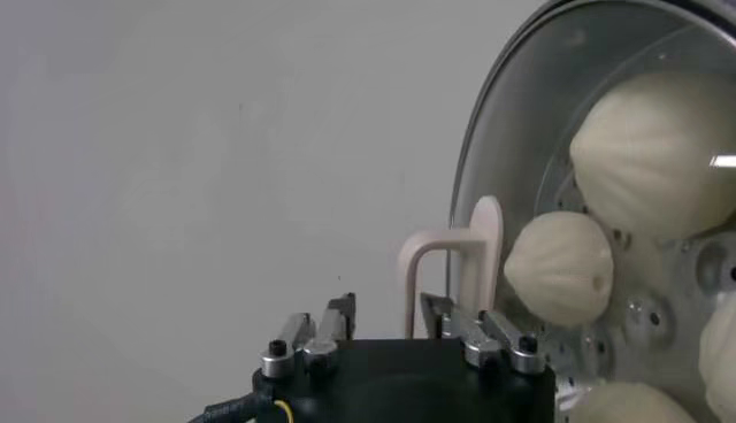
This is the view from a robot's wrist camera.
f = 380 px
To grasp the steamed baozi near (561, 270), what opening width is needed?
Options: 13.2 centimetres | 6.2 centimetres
6.2 centimetres
